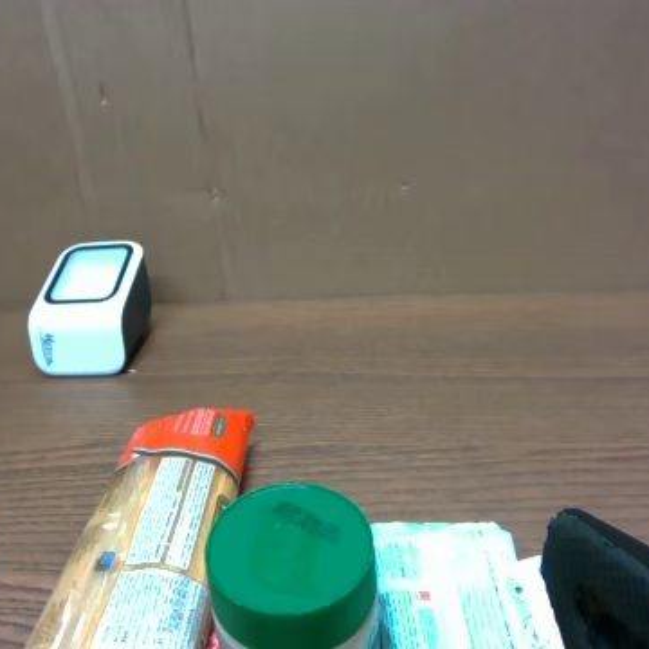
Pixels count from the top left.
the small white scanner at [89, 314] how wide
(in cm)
10.8 cm
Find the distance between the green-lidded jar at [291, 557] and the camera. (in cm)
21.6 cm
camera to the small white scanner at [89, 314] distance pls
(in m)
0.509 m
